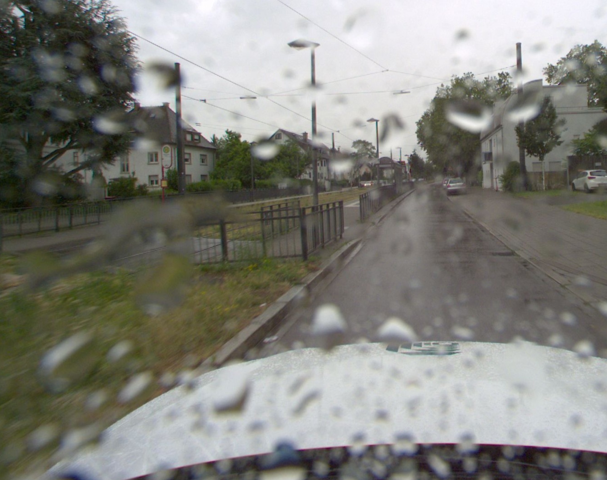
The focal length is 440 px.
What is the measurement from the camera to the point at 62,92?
25.5 meters

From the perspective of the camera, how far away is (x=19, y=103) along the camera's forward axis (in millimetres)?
24774

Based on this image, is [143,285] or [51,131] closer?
[143,285]

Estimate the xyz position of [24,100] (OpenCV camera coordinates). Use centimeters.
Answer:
(-1311, -695, 2518)

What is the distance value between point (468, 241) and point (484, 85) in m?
53.3

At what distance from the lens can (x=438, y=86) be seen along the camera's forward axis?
59.5 m

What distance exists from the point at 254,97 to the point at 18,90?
14.9 m

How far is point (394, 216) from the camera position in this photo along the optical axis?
57.3 ft

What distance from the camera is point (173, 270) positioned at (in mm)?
8993

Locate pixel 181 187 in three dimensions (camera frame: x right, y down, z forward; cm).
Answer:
(-899, -431, 3844)

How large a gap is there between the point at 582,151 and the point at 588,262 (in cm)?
2648

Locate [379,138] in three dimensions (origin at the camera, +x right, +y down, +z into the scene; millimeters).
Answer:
(4112, -5295, 23238)

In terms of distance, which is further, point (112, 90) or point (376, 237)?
point (112, 90)

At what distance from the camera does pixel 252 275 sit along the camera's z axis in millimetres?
7198

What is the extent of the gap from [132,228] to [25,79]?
1283 cm

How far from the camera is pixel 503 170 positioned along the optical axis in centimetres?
3148

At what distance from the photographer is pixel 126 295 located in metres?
6.84

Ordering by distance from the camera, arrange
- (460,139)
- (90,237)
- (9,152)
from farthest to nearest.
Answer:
(460,139)
(9,152)
(90,237)

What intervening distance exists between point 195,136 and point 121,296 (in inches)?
2478

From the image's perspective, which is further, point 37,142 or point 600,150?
point 600,150

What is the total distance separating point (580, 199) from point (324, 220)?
631 inches

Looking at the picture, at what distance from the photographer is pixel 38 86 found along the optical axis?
24825 mm

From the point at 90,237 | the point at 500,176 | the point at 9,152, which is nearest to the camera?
the point at 90,237
